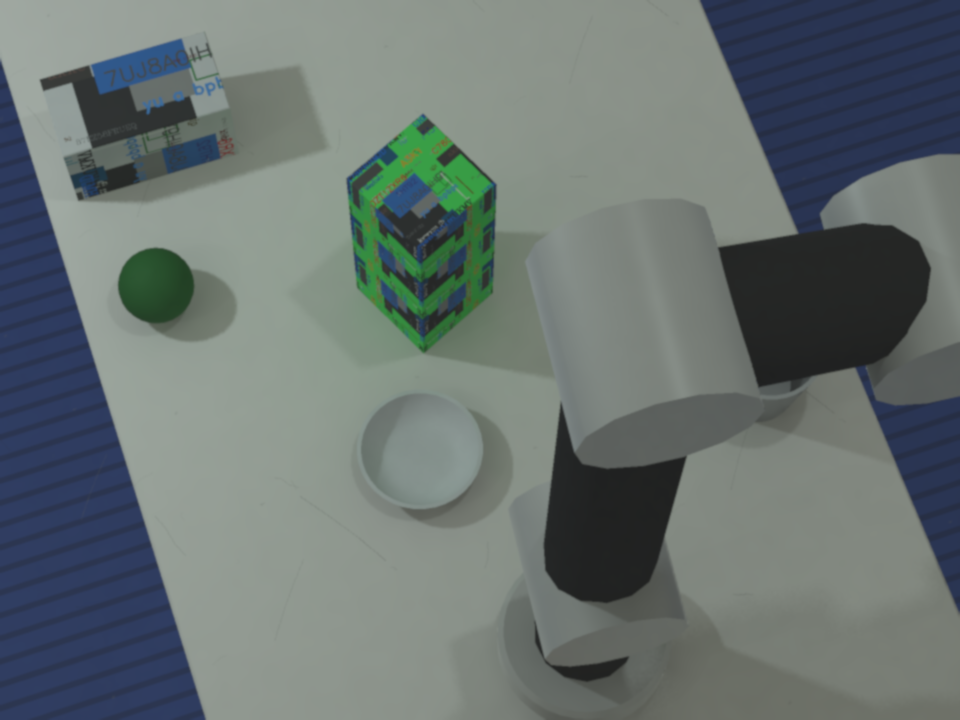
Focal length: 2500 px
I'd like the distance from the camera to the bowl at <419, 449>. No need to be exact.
1.8 m.
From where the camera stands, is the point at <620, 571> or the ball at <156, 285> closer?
The point at <620, 571>.
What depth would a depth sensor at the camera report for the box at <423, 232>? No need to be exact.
1.7 m.
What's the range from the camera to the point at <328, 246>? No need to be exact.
1.9 m.
